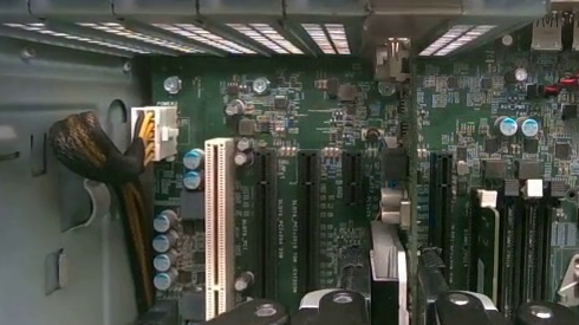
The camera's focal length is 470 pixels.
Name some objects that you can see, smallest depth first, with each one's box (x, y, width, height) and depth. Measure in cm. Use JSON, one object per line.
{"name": "black cable bundle", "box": [48, 111, 106, 203], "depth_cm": 15.2}
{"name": "white power connector", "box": [130, 106, 50, 56], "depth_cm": 20.1}
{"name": "white expansion slot", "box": [204, 138, 31, 182], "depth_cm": 20.7}
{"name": "black memory slot", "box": [297, 150, 23, 143], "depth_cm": 21.0}
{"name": "blue capacitor", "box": [495, 116, 24, 21], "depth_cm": 21.1}
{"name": "black memory slot", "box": [429, 152, 25, 129], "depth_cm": 21.1}
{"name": "black memory slot", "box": [254, 149, 24, 150], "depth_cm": 21.1}
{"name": "blue capacitor", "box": [518, 117, 21, 21], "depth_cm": 21.2}
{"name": "blue capacitor", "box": [182, 149, 22, 21], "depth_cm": 21.2}
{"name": "black memory slot", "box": [341, 151, 24, 59], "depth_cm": 21.2}
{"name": "blue capacitor", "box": [183, 170, 20, 20], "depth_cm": 21.2}
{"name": "blue capacitor", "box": [154, 268, 24, 23], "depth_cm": 21.5}

